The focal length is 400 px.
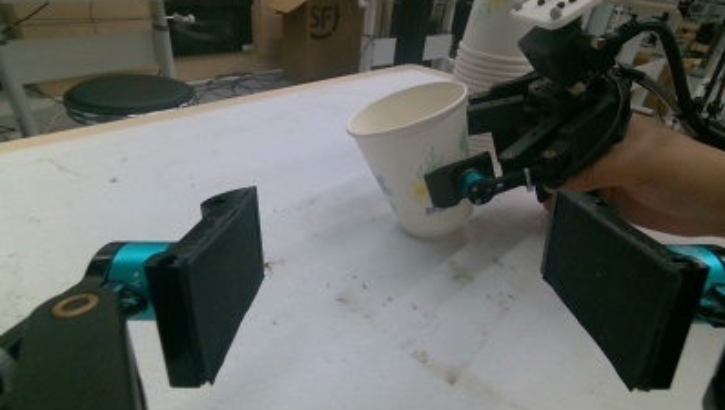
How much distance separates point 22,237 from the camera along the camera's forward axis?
237 millimetres

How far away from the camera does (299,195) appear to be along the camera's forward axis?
30.5 cm

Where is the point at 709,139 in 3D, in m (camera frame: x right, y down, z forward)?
(0.221, -0.042, 0.247)

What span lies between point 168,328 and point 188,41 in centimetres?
287.5

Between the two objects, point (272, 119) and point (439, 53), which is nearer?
point (272, 119)

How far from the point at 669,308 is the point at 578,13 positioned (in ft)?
0.639

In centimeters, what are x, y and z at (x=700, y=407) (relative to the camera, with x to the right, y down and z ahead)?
(15.7, 9.4, 17.9)

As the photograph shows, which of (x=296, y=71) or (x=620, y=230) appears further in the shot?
(x=296, y=71)

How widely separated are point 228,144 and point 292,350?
23.9 centimetres

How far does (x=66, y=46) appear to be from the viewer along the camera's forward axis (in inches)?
59.83

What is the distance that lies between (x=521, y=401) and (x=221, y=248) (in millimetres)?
159

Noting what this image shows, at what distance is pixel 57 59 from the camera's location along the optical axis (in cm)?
150.8

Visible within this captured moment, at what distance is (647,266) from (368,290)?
0.168m

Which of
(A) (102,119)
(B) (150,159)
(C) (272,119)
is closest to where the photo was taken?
(B) (150,159)

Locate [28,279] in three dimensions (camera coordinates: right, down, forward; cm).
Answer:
(-17.7, 4.0, 21.0)

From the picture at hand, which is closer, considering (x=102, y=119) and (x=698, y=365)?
(x=698, y=365)

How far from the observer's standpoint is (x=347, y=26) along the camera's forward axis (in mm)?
2614

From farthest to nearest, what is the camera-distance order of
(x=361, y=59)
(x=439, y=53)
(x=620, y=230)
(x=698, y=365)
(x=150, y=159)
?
(x=439, y=53), (x=361, y=59), (x=150, y=159), (x=698, y=365), (x=620, y=230)

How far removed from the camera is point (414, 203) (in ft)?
0.821

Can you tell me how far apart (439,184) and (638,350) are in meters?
0.165

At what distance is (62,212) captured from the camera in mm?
262

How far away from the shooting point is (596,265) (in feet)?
0.273

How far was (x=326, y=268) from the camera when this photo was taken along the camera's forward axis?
0.237 metres
